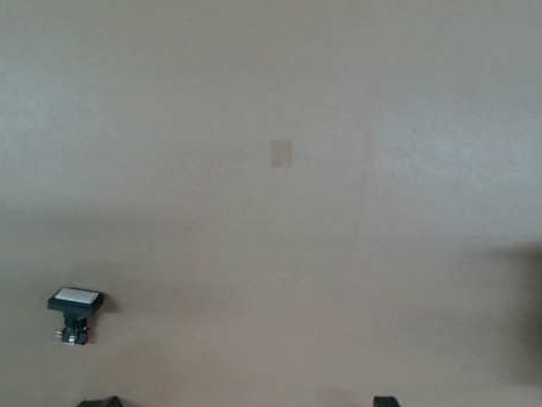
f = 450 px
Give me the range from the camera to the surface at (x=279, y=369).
52.4cm
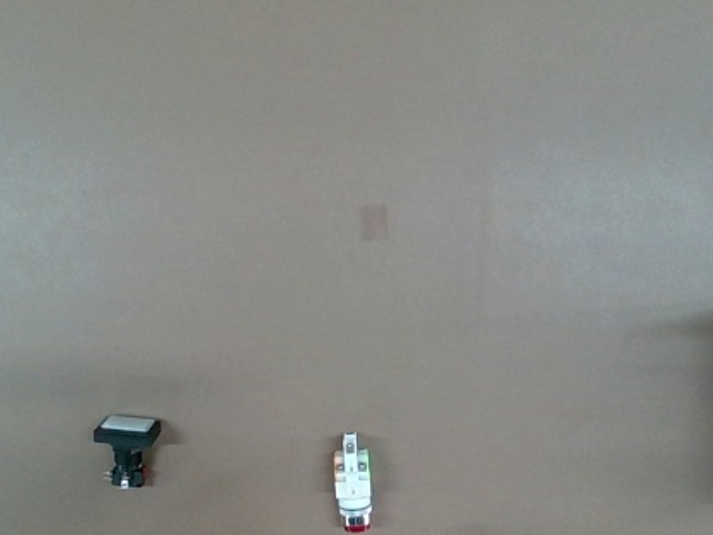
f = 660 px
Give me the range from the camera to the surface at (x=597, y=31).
58.8cm
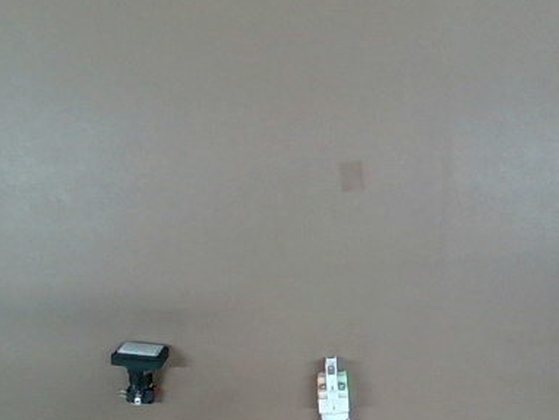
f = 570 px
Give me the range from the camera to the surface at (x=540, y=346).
55.8cm
